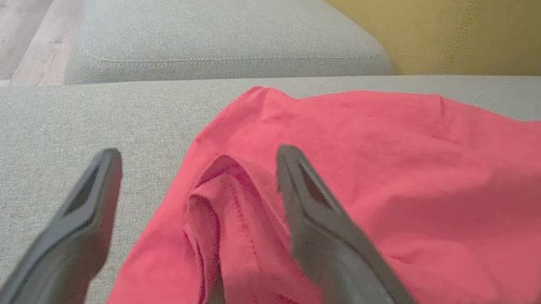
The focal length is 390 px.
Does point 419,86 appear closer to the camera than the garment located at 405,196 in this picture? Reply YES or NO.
NO
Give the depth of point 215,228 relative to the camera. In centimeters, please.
The depth is 18.3 centimeters.
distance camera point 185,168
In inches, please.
10.7 inches.
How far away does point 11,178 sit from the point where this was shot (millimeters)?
Around 260 millimeters.
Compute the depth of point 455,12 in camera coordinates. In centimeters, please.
Around 67.0 centimeters.
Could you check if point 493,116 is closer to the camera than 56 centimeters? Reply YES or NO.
YES
